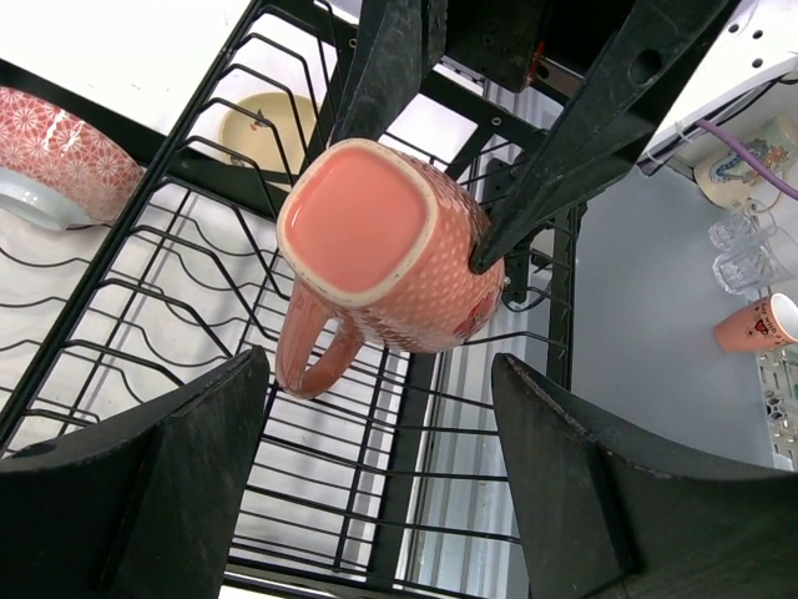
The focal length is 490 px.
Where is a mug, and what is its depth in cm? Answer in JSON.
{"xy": [378, 231], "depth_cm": 15.1}
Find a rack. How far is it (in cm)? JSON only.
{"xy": [145, 300], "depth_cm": 39.0}
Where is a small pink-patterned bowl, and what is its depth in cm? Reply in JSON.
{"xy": [67, 177], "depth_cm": 31.9}
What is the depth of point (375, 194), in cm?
15.2
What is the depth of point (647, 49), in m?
0.128
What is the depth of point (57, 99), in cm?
36.6
